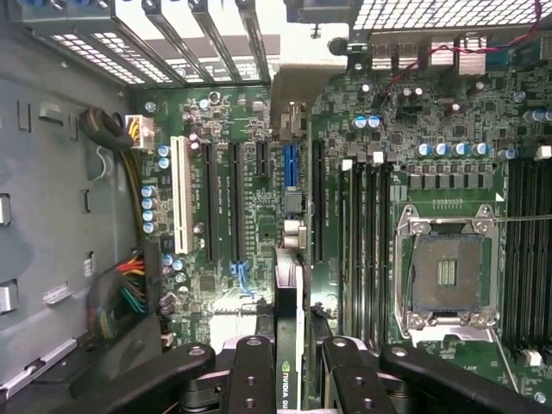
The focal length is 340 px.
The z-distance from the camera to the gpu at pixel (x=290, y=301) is 5in.
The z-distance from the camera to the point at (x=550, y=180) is 10in.
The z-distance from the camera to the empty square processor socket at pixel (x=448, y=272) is 10in.
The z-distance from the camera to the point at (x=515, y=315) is 10in.
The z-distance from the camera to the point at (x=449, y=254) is 10in.
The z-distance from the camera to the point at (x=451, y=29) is 8in.
